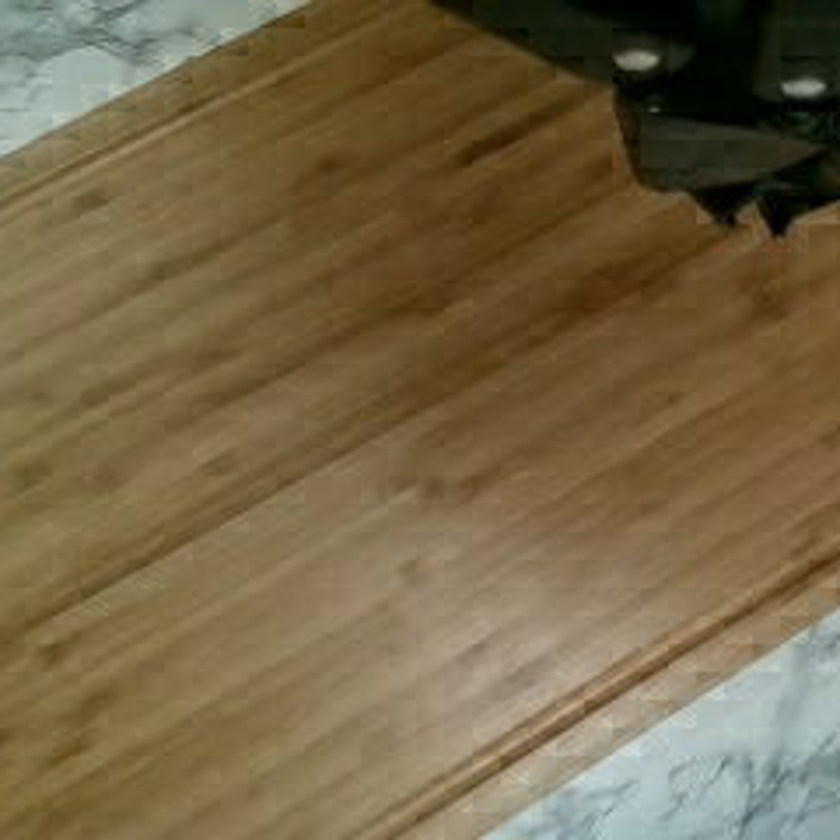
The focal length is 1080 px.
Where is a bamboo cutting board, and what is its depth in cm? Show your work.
Location: (355, 453)
Edge pixels: (192, 63), (554, 786)
Size in the image = √((554 - 192)² + (786 - 63)²) = 809 px
Real size ≈ 29.7 cm
Depth = focal length · real size / size in the image = 1080 · 29.7 / 809 = 39.6 cm
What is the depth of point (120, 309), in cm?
38.9
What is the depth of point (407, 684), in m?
0.37
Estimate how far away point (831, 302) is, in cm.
40.5
